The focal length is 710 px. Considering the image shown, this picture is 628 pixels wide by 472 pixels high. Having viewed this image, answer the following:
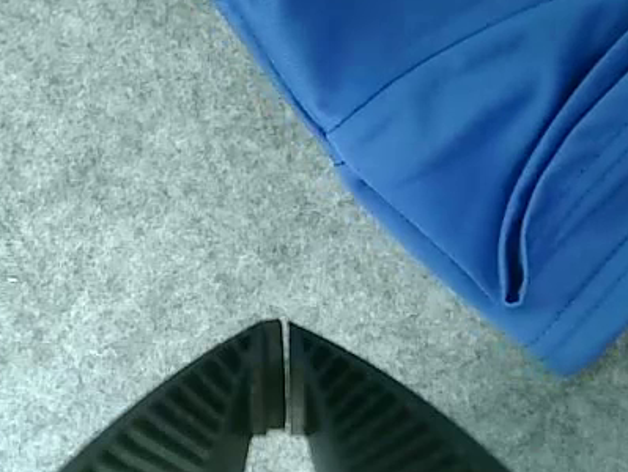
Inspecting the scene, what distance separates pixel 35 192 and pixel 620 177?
0.574 feet

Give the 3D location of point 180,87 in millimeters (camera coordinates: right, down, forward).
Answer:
(-40, -44, 211)

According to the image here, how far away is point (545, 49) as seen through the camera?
19.4cm

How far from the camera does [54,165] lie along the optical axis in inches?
8.69

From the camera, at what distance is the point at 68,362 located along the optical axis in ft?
0.784

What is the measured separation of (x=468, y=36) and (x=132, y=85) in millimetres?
99

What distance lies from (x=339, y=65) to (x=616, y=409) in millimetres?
138

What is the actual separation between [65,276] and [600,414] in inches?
6.94

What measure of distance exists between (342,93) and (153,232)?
75 mm

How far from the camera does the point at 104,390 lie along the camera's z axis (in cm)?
24.0

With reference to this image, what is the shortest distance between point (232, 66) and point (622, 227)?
12.4 centimetres

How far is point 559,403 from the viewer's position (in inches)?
8.93

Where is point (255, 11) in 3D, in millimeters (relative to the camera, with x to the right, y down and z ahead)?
(-16, -62, 196)

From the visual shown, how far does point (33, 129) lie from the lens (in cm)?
21.8

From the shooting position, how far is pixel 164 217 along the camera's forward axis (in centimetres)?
22.3

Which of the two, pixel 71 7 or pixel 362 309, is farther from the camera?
pixel 362 309

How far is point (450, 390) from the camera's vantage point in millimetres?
230

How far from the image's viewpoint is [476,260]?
0.677ft

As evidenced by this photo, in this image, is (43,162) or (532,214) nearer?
(532,214)

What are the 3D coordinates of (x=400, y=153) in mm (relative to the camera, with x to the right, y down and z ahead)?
(25, -24, 201)

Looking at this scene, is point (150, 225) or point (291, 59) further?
point (150, 225)
